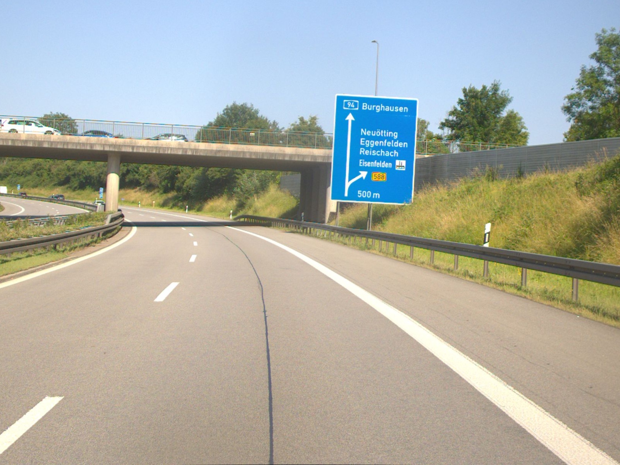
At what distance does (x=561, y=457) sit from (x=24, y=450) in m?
3.40

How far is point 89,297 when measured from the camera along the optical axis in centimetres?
2324

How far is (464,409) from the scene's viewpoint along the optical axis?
404 inches

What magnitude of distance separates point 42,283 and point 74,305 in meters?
6.51

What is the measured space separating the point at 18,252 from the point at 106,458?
28.1 meters

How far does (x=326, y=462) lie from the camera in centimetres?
805

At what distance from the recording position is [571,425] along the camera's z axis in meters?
9.50

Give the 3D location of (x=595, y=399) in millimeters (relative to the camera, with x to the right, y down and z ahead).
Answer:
(2308, 1343, 10802)

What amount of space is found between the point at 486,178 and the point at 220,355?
54.7 m

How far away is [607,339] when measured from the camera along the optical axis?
1562 cm

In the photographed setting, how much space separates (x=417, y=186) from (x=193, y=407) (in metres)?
66.0

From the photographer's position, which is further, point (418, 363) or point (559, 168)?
point (559, 168)

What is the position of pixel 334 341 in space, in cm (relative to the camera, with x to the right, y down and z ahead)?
(29, 126, 1552)

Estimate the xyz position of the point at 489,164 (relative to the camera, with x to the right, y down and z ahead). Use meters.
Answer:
(9.38, -3.53, 69.70)

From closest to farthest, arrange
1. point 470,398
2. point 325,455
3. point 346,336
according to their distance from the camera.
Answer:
point 325,455 < point 470,398 < point 346,336

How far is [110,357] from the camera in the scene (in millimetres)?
13836

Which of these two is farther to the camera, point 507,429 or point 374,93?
point 374,93

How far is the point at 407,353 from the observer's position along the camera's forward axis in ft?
46.3

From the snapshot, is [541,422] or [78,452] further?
[541,422]

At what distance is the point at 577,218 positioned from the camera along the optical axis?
39372 mm

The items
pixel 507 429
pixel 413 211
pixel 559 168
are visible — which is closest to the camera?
pixel 507 429

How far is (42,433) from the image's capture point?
30.1ft

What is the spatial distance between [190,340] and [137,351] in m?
1.39
